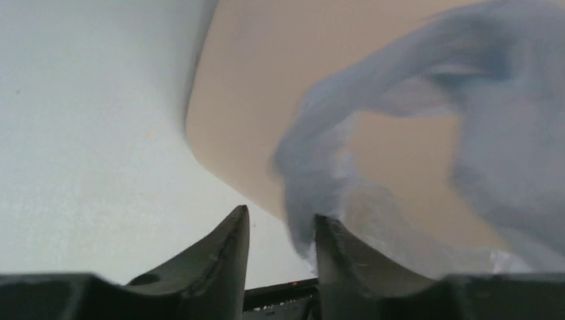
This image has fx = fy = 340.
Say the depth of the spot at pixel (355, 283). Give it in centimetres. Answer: About 6.9 cm.
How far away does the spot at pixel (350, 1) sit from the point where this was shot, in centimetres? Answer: About 17.7 cm.
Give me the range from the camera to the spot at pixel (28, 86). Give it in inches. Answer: About 8.5 in.
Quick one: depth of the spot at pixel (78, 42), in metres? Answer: About 0.229 m.
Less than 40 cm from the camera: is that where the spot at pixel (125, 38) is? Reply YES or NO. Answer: YES.
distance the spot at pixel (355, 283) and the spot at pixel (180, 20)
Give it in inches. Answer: About 10.3 in.
